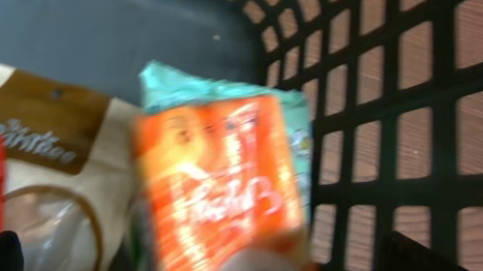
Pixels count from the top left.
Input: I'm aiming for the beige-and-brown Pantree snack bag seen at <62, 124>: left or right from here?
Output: Left.
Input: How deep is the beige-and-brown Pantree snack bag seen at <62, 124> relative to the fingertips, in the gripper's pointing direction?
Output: 12.2 centimetres.
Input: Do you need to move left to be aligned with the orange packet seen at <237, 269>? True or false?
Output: False.
